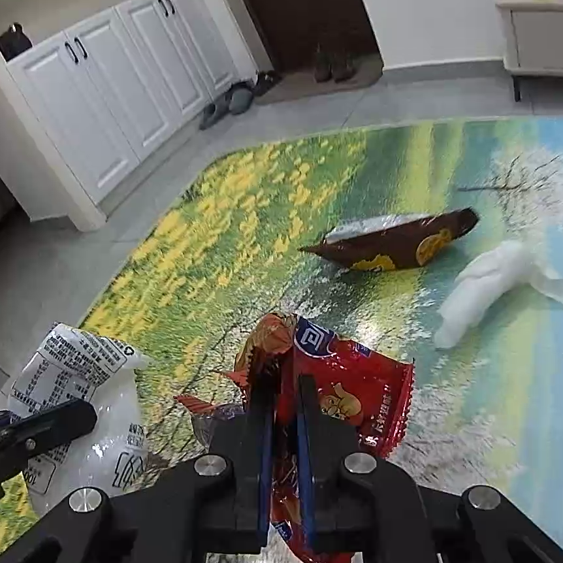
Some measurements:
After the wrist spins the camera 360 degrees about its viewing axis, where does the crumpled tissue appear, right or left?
right
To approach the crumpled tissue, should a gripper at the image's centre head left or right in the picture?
right
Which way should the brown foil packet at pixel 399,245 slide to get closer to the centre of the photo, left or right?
left
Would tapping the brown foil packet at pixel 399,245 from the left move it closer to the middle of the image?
no
